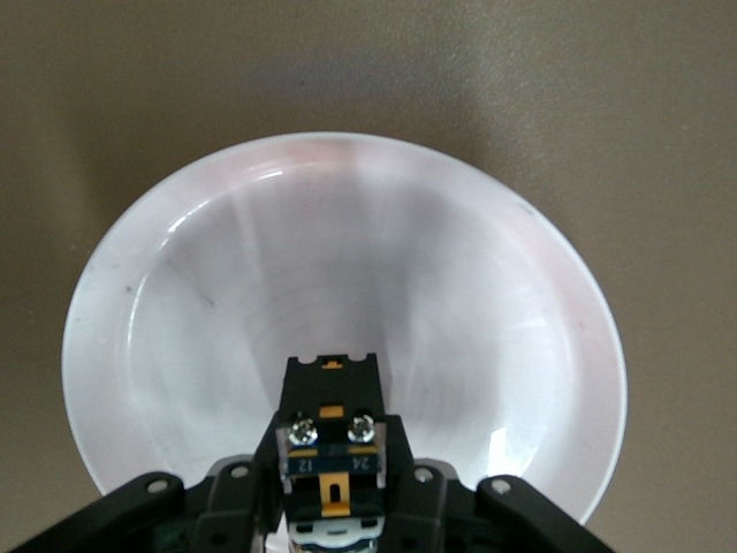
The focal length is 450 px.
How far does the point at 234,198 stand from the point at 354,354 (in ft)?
0.211

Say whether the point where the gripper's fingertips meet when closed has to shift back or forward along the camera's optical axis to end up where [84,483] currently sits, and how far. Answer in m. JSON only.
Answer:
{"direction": "forward", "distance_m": 0.023}

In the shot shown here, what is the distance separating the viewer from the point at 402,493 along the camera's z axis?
109mm

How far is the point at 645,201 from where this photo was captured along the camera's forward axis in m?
0.137

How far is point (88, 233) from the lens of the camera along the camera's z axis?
15.2cm

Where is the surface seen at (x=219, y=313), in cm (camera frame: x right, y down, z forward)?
(-5.2, 1.2, 15.2)

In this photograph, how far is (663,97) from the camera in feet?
0.418

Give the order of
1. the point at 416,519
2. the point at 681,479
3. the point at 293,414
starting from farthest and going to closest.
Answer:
1. the point at 681,479
2. the point at 293,414
3. the point at 416,519

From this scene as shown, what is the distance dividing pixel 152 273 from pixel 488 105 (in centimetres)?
11.9

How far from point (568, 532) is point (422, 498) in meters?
0.032

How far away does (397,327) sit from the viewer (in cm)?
14.9

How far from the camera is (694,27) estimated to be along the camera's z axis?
12.2 cm

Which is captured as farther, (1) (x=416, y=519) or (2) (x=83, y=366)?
(2) (x=83, y=366)

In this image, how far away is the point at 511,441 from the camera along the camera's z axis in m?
0.158

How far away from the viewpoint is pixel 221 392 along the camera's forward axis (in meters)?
0.162

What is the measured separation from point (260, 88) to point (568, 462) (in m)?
0.158

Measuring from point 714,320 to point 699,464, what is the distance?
0.058 m

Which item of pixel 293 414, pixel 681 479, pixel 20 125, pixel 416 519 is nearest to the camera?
pixel 416 519

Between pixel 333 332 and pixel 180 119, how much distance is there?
84 mm

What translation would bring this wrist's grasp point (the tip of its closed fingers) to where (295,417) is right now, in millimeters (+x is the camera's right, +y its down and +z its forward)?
(-10, -22, -43)

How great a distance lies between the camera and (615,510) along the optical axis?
173mm

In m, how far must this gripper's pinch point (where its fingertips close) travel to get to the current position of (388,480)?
0.044

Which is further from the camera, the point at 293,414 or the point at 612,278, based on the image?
the point at 612,278

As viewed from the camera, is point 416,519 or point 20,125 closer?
point 416,519

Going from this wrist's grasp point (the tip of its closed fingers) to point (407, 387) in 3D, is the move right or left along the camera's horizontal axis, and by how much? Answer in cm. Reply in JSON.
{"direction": "right", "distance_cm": 2.3}

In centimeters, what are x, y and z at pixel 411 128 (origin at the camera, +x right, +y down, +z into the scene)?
(1.2, -4.5, 13.5)

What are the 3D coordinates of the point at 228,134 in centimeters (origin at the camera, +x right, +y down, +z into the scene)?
(-4.5, -4.5, 13.9)
